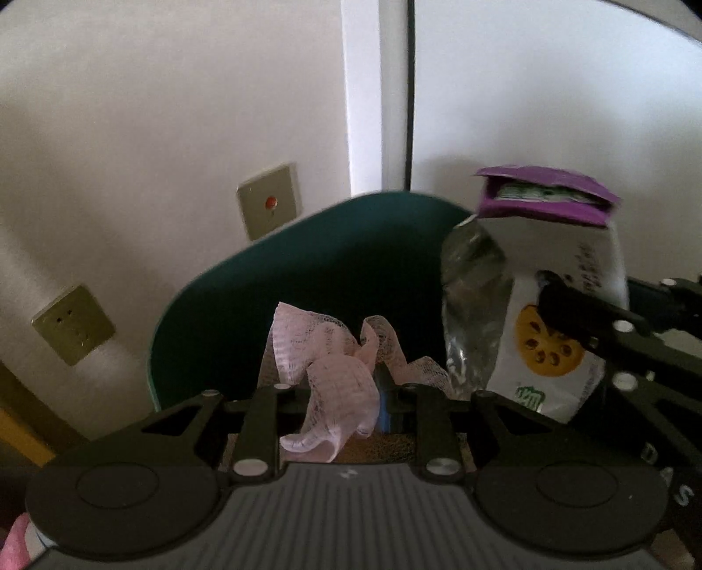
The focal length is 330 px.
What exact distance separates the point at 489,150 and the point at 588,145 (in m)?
0.122

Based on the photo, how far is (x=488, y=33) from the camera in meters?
0.234

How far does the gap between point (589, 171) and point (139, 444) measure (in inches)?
15.37

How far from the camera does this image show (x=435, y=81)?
1.042 ft

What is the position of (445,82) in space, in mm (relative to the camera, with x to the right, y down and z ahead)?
(109, -251, 309)

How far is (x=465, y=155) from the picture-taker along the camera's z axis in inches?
14.03

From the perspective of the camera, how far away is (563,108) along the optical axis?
0.234m

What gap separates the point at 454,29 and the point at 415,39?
0.182ft

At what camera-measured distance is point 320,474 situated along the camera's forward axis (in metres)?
0.060

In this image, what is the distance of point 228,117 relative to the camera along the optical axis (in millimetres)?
273

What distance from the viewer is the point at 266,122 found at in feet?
1.005

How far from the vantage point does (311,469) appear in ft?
0.200

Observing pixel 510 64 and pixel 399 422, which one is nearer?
pixel 399 422

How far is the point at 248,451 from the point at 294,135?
0.358 m

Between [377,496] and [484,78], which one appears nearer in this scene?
[377,496]

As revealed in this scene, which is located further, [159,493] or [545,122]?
[545,122]

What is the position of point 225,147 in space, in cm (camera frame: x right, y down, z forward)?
(-12.9, -15.2, 28.9)
